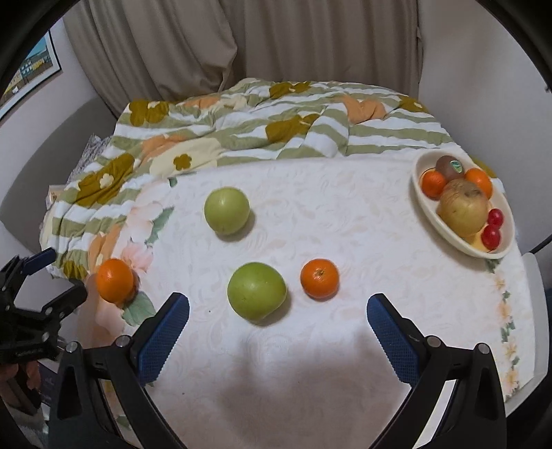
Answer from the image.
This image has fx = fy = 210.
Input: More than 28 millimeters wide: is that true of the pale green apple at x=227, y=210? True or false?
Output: true
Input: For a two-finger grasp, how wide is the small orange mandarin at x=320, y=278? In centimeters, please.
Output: 3.6 centimeters
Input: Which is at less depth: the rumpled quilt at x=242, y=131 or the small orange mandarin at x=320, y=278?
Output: the small orange mandarin
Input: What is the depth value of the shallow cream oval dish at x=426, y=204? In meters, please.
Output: 0.200 meters
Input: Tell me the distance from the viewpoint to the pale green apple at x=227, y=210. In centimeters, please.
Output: 22.6 centimeters
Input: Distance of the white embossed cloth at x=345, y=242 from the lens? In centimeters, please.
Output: 22.9 centimeters
